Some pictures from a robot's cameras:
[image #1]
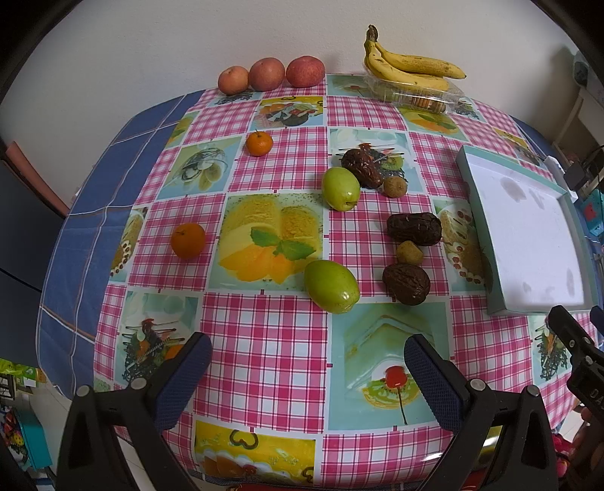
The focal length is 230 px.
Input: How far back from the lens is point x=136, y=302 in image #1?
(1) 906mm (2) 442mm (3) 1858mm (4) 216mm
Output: 4
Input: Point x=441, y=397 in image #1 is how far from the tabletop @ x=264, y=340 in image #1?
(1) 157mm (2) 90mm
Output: 1
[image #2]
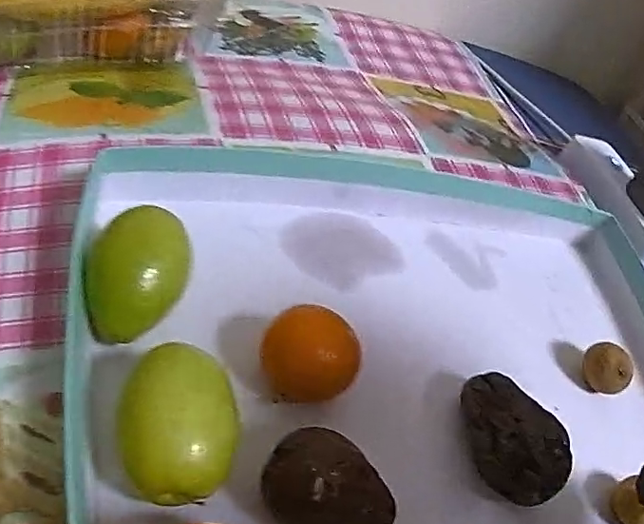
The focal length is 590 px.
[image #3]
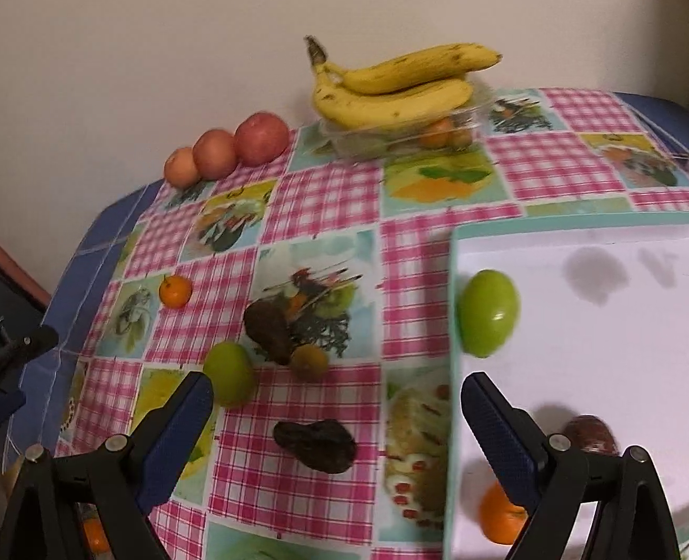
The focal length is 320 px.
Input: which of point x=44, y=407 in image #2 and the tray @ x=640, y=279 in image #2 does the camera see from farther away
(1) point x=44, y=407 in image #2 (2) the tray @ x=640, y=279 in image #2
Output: 2
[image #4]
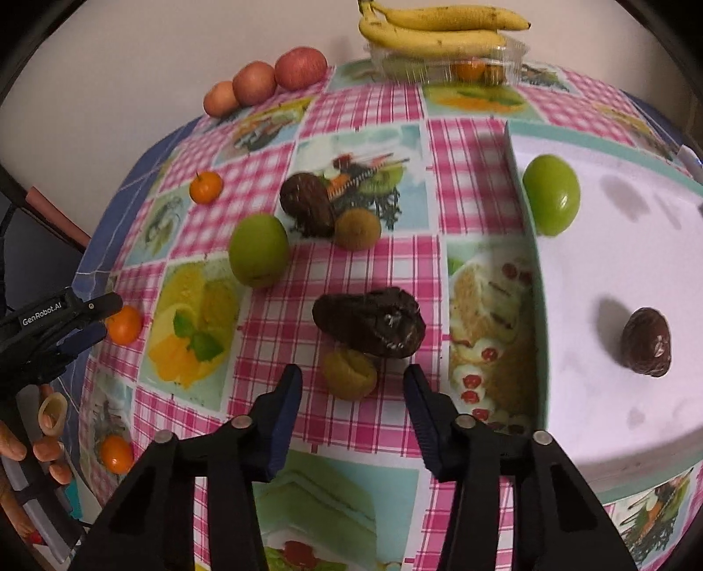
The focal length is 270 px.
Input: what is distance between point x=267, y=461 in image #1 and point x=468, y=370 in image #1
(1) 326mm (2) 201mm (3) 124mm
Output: 2
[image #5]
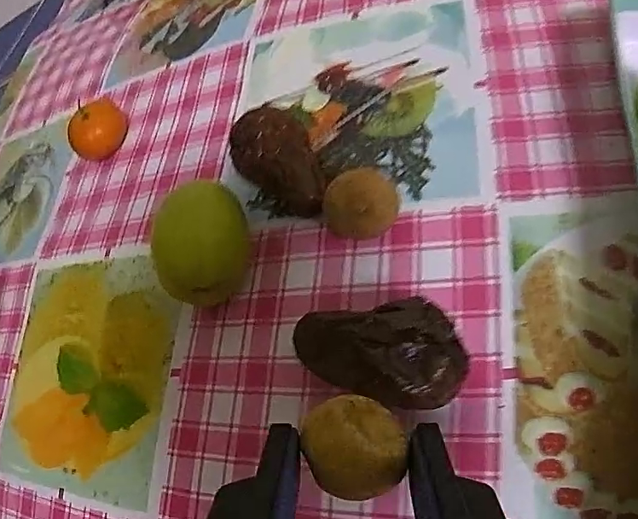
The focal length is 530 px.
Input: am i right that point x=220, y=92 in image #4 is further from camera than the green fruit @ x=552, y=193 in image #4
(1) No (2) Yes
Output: 2
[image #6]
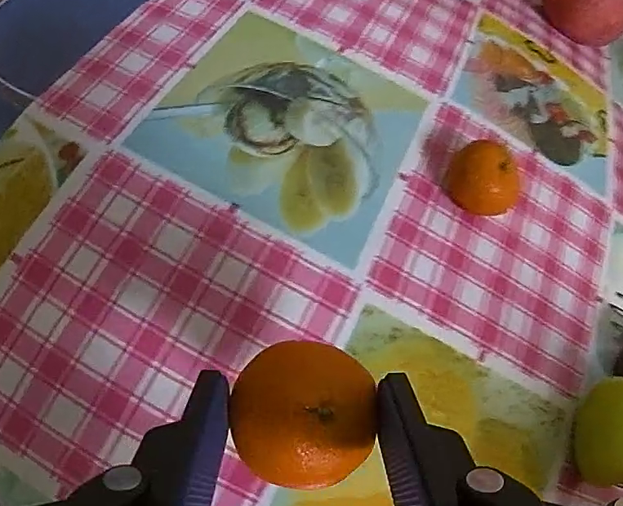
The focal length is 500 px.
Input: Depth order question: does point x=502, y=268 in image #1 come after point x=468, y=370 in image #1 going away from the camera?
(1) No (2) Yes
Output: 2
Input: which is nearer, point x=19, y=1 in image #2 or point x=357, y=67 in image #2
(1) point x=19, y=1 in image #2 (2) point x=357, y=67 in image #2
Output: 1
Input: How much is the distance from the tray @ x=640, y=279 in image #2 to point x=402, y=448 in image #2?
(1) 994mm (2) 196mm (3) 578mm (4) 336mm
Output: 2
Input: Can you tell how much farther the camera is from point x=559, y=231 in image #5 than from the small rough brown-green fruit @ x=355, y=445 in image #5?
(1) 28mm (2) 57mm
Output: 2
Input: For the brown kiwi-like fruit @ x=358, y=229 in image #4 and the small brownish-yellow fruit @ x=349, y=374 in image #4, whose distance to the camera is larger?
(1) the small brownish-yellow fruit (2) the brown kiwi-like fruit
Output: 2
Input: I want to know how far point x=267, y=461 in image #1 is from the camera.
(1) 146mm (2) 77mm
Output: 1
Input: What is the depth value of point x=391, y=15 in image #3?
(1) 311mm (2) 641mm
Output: 1
